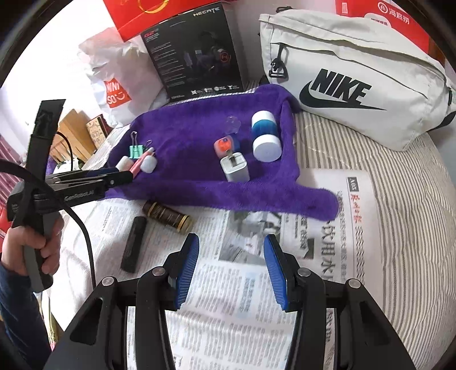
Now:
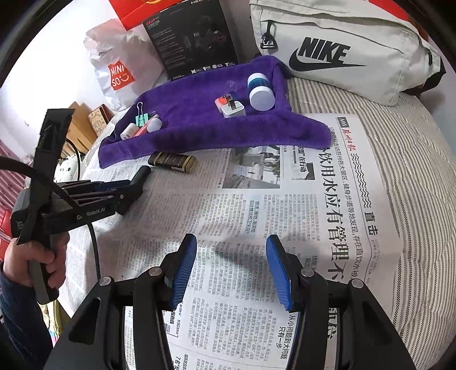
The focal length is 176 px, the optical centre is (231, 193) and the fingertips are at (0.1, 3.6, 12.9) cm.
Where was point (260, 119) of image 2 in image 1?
[263, 190]
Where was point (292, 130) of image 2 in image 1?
[296, 202]
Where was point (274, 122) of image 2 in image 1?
[277, 193]
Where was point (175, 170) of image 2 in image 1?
[171, 228]
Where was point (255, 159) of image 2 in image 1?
[254, 229]
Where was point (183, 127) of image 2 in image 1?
[178, 184]
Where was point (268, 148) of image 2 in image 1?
[269, 215]
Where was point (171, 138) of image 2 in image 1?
[166, 192]
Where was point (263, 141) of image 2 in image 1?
[265, 207]
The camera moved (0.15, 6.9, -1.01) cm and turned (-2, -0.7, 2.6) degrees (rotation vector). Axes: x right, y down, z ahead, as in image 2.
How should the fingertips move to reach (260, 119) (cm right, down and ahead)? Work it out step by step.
Same point in image 1: (263, 190)
Lens distortion: too large to triangulate
Depth by eye ~ 17.6 cm
Right of the camera ~ 3.1 cm
Down from the camera ~ -8.0 cm
From the fingertips = (right, down, depth) - fingertips = (3.1, -8.0, 17.6) - (0.1, 3.6, 12.9) = (3.0, -11.6, 4.7) cm
Between the fingers? no
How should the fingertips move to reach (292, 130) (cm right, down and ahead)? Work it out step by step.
Same point in image 1: (296, 202)
Lens distortion: too large to triangulate
Depth by eye ~ 17.5 cm
Right of the camera ~ 6.6 cm
Down from the camera ~ -6.9 cm
From the fingertips = (right, down, depth) - fingertips = (6.6, -6.9, 17.5) - (0.1, 3.6, 12.9) = (6.5, -10.5, 4.6) cm
Between the fingers? no
